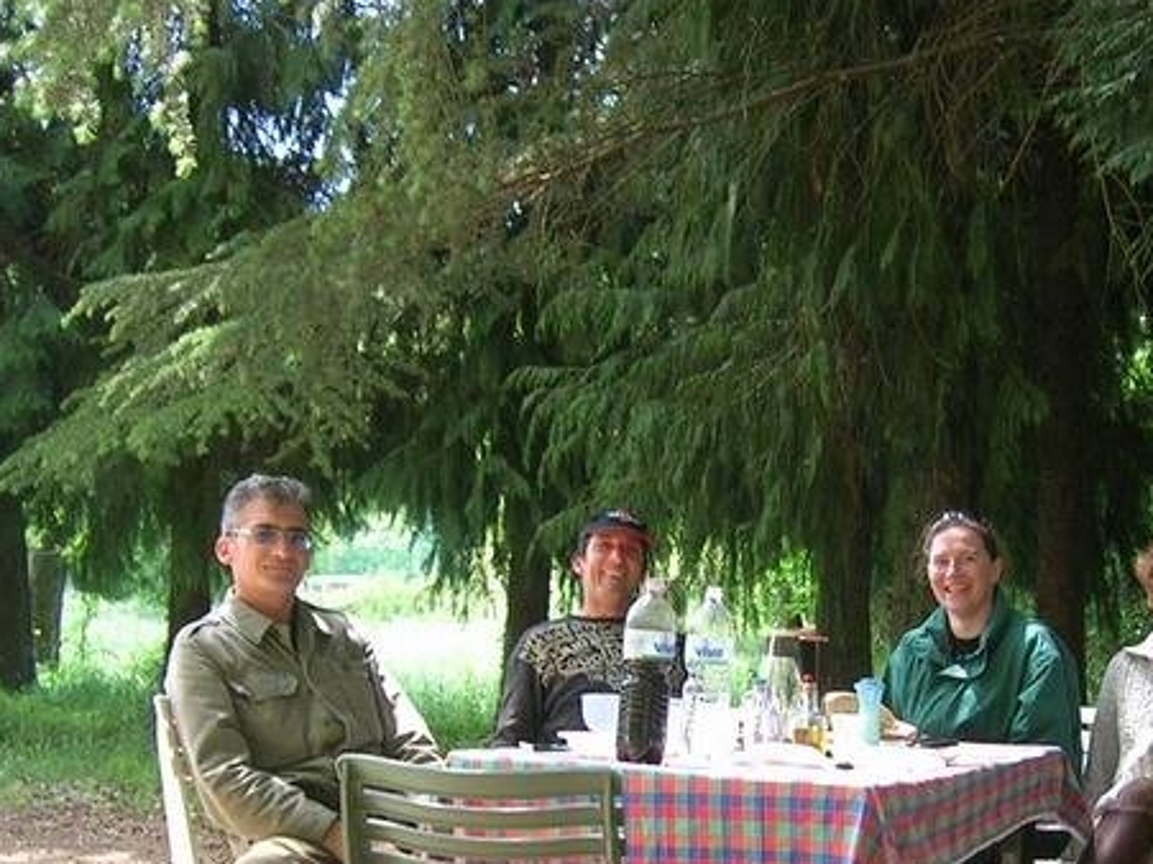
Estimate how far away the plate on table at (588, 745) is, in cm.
452.5
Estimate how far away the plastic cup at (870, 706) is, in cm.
478.1
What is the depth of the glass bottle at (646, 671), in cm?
425.0
